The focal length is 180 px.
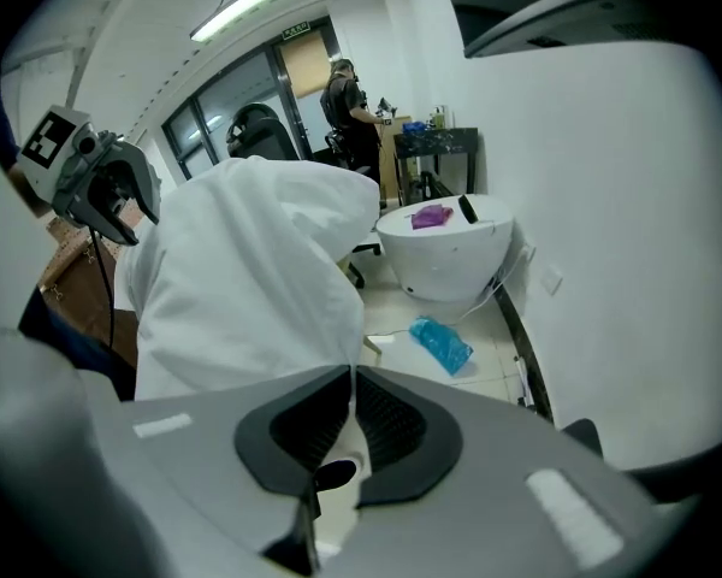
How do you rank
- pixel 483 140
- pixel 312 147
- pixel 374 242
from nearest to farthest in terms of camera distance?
pixel 483 140 → pixel 374 242 → pixel 312 147

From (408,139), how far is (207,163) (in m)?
3.66

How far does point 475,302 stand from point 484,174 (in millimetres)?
752

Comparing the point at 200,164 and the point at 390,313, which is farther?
the point at 200,164

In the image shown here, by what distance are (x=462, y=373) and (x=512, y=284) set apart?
49.6 cm

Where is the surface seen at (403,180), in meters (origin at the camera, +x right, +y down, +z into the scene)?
(0.272, -0.676, 1.008)

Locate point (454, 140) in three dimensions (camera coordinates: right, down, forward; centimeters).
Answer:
(53.9, -83.2, 78.0)

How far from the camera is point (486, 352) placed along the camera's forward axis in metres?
0.77

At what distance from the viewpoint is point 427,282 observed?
92.4 cm

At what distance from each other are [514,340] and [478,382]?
0.953 feet

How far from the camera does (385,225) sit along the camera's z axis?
883mm

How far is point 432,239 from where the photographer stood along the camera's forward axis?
2.345ft

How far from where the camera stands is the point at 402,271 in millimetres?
967

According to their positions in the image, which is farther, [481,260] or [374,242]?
[374,242]

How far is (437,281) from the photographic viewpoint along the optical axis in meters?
0.89

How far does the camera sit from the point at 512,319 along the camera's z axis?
773 millimetres

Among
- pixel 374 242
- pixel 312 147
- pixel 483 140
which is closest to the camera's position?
pixel 483 140

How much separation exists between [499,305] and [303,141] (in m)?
2.97

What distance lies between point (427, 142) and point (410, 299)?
0.93 m

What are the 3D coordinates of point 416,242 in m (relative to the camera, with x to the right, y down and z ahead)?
(0.245, -0.200, 0.759)

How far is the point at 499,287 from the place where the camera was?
0.87 m

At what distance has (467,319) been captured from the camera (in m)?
0.91
